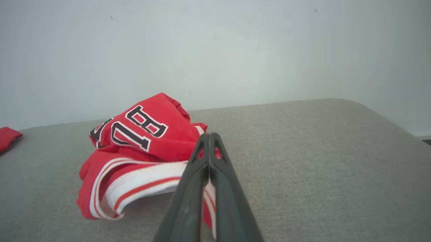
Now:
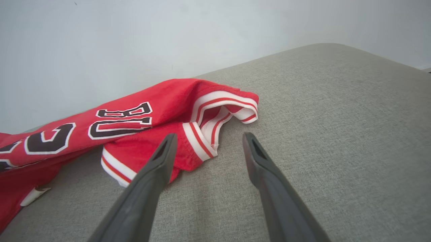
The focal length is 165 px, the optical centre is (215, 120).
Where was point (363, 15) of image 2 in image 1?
[385, 76]
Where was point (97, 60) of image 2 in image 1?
[120, 72]
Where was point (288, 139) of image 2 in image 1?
[310, 221]
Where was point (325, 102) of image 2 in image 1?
[349, 180]
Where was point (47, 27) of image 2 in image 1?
[78, 33]
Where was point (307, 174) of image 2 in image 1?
out of view
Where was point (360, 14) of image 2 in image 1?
[382, 74]
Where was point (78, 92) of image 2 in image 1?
[93, 98]
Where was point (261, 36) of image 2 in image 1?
[282, 78]
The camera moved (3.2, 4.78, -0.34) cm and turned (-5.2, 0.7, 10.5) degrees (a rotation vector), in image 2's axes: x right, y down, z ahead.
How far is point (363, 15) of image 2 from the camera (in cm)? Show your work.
Same point in image 1: (385, 76)
Lens distortion: too large to triangulate
Estimated depth ≈ 48.9 cm
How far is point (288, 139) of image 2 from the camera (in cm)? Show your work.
Same point in image 1: (310, 221)
Lens distortion: small
Corrected for the turn = (310, 221) rotated by (5.2, -0.7, -10.5) degrees = (318, 183)
Parallax in y = 183 - 139 = 44 px
Pixels from centre = 183 - 120 = 63 px
Depth = (focal length × move down - pixels from centre × move ahead) / parallax = (165 × 4.78 - 63 × (-0.34)) / 44 = (788.7 - (-21.42)) / 44 = 810.12 / 44 = 18.4 cm
